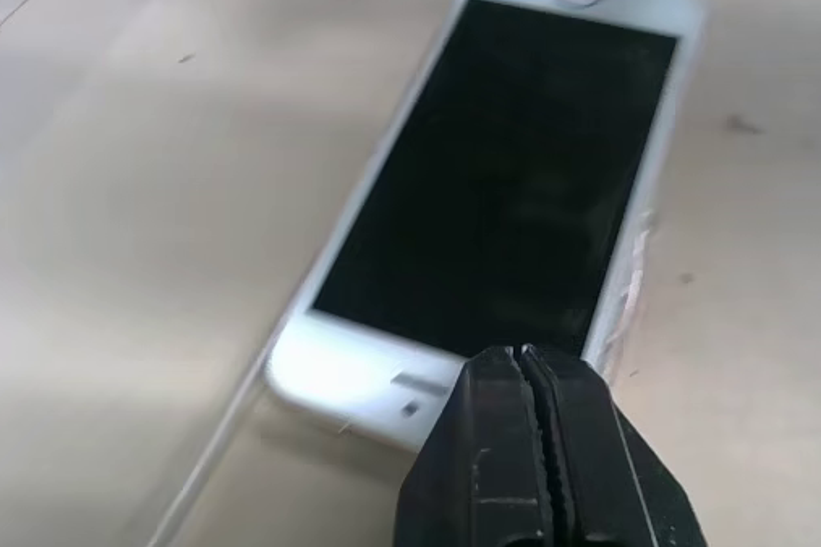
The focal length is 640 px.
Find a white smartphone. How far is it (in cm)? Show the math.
Pixel: (562, 164)
Edges: (379, 144), (635, 265)
Size in the image = sqrt((635 - 379)^2 + (265 - 144)^2) = 283 px
Actual size ≈ 5.8 cm
Depth = focal length * actual size / size in the image = 640 * 5.8 / 283 = 13.1 cm
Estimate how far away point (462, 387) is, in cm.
7.9
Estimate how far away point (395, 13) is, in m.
0.161
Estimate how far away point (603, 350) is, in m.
0.112
